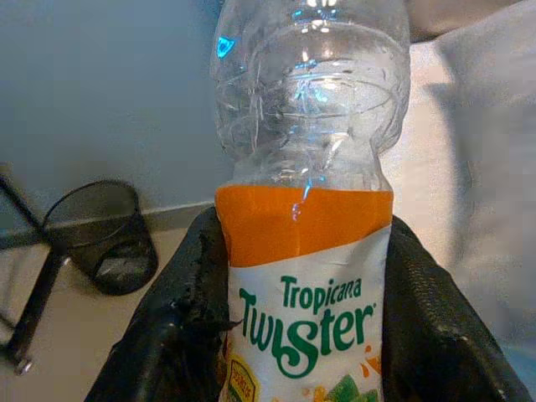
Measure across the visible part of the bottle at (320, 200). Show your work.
True span ≈ 3.7 cm
Edge pixels: (215, 200), (392, 200)
Apparent span = 392 − 215 = 177 px
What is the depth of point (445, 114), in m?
0.462
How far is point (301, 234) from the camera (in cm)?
6.3
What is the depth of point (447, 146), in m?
0.421
